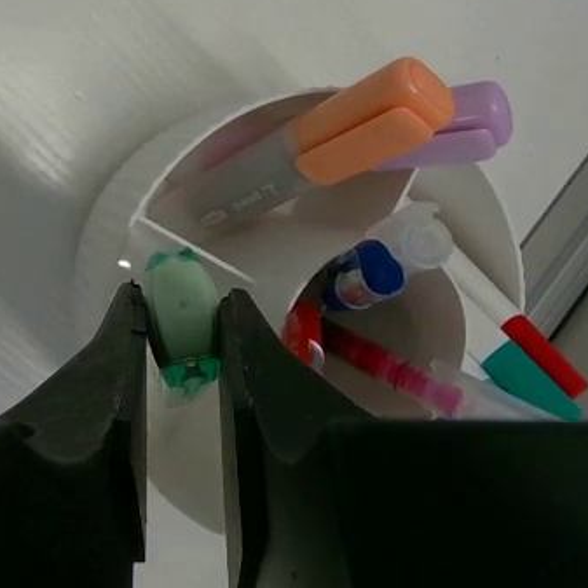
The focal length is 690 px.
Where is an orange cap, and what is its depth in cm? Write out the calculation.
Pixel: (405, 84)
Edges: (307, 112), (448, 91)
Size in pixels = √((448 - 307)² + (112 - 91)²) = 143 px
Physical size ≈ 3.9 cm
Distance = focal length · physical size / size in pixels = 690 · 3.9 / 143 = 18.8 cm
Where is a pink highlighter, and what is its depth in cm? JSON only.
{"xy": [478, 129], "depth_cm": 19.2}
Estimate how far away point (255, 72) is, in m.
0.300
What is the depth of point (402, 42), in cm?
32.1
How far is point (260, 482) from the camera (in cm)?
6.9
